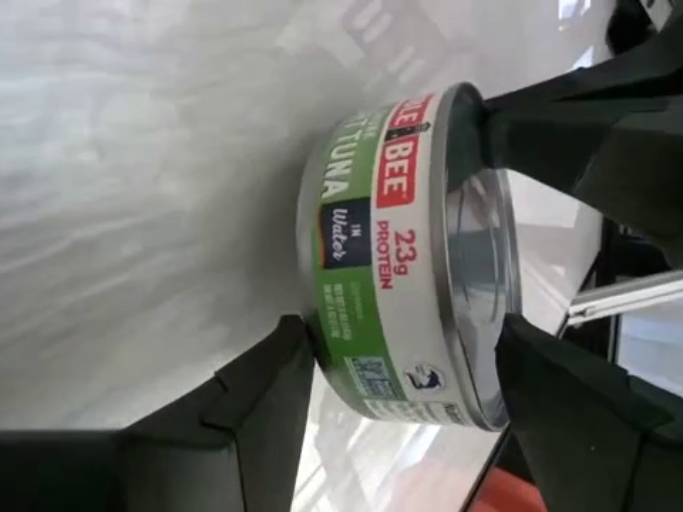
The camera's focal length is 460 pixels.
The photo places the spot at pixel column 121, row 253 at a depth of 9.1 centimeters.
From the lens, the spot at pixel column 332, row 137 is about 11.3 centimeters away.
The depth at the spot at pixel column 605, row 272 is 47.0 centimeters.
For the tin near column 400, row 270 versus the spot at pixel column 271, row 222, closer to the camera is the tin near column 400, row 270.
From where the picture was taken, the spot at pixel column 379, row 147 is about 10.1 centimeters away.
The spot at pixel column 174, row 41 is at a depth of 9.3 centimeters.
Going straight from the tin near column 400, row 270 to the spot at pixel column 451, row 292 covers 1.1 centimeters.
